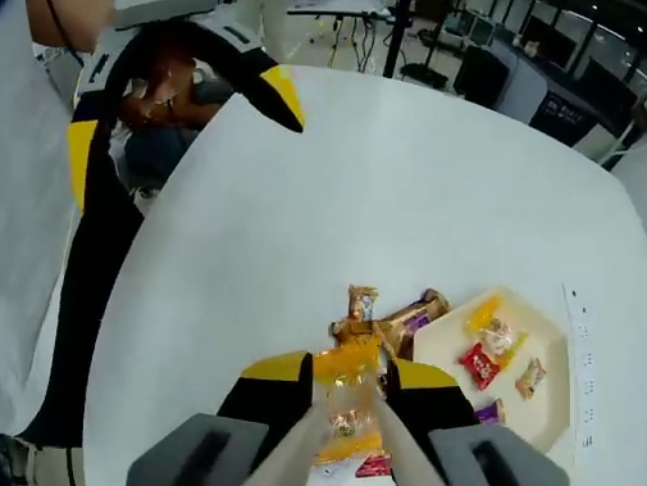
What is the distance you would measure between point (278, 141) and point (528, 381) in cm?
44.0

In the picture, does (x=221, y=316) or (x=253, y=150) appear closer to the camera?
(x=221, y=316)

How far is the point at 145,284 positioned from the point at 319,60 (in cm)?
274.6

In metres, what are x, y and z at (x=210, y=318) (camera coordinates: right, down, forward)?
(-0.108, 0.072, 0.234)

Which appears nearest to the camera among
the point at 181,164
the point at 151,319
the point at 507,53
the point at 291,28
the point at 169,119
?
the point at 151,319

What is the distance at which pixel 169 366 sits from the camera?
20.6 centimetres

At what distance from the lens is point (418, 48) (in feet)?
9.185

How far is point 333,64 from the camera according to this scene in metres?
2.214

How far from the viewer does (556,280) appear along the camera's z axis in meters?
0.275

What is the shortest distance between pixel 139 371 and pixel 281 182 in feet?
0.890

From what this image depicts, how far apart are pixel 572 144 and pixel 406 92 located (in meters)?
2.143

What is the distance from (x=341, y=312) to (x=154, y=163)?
2.381ft

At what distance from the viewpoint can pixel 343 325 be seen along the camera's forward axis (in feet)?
0.768

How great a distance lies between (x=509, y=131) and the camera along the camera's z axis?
46.8 cm

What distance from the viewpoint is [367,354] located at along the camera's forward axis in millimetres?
138

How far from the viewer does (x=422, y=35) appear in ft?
9.702

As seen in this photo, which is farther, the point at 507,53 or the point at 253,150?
the point at 507,53

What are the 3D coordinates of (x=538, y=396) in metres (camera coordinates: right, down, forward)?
(0.229, 0.174, 0.189)

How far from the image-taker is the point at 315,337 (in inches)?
9.20

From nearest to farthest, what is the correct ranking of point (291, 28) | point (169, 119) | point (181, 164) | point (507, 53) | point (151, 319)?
point (151, 319) → point (181, 164) → point (169, 119) → point (507, 53) → point (291, 28)

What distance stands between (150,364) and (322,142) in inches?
13.90

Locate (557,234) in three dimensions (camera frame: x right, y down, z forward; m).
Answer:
(0.382, -0.011, 0.321)

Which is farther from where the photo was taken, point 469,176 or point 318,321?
point 469,176
